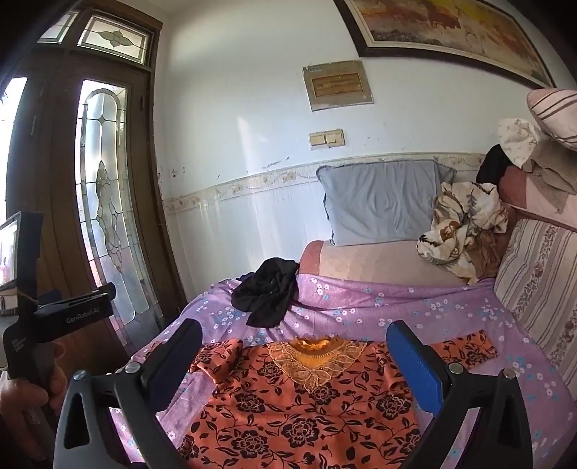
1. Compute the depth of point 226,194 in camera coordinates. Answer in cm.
It's about 119.4 cm away.
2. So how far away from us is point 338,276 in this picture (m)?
Depth: 0.856 m.
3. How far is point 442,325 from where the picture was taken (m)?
The camera is 0.559 m from point 442,325.
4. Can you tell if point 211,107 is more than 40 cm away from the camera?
yes
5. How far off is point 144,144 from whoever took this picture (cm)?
I'd estimate 103.4 cm.
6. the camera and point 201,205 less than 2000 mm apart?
yes
